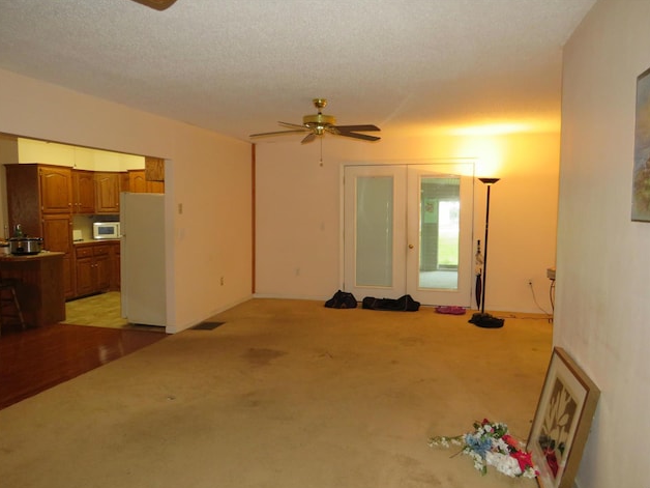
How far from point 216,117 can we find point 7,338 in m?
3.41

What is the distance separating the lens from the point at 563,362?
2544mm

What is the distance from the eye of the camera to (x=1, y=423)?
3086mm

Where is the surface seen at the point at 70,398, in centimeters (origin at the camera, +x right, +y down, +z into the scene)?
(-194, 118, 350)

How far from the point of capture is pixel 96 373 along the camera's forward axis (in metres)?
4.01

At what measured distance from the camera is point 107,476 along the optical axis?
2508 mm

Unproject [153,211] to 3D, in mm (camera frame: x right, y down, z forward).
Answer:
(-2058, -385, 5504)

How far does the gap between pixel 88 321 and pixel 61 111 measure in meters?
3.12

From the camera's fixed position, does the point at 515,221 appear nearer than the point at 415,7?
No

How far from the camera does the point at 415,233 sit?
6641 mm

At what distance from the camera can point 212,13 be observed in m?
2.38

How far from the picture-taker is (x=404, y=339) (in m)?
5.03

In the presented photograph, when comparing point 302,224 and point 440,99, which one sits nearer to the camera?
point 440,99

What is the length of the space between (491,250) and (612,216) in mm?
4553

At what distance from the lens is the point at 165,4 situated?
1.60 m

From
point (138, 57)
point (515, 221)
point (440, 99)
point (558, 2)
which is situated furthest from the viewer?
point (515, 221)

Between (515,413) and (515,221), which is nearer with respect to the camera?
(515,413)

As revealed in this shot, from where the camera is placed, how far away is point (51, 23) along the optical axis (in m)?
2.51

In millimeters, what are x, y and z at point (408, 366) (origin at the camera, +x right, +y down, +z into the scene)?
(762, 1117, 4186)

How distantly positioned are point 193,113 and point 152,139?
51cm

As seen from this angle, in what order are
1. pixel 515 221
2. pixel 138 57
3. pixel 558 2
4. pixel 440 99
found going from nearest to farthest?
pixel 558 2, pixel 138 57, pixel 440 99, pixel 515 221

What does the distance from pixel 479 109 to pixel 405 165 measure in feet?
6.52

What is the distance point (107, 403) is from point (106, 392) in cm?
23
